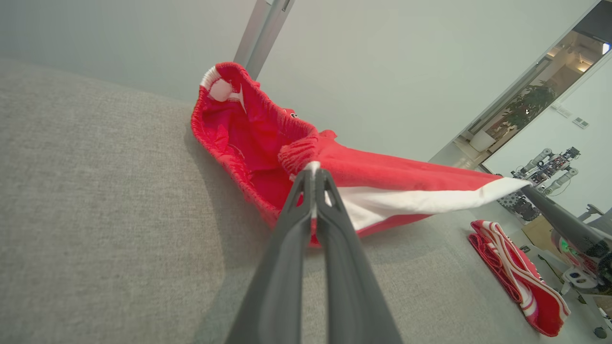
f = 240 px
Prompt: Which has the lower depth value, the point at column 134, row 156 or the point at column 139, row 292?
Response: The point at column 139, row 292 is closer.

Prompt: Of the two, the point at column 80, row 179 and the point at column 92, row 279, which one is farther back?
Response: That would be the point at column 80, row 179.

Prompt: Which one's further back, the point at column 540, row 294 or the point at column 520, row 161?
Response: The point at column 520, row 161, by depth.

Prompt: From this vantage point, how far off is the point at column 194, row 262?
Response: 13.6 cm from the camera.

